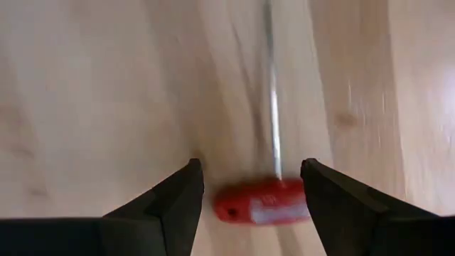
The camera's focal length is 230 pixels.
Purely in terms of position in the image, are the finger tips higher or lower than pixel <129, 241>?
The finger tips are higher in the image.
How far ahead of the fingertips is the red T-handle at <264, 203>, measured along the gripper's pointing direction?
About 11 millimetres, forward only.
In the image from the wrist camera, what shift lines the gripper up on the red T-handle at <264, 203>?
Adjust 8 millimetres to the right and 29 millimetres down.
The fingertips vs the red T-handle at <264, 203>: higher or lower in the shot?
In the shot, the fingertips appear higher than the red T-handle at <264, 203>.
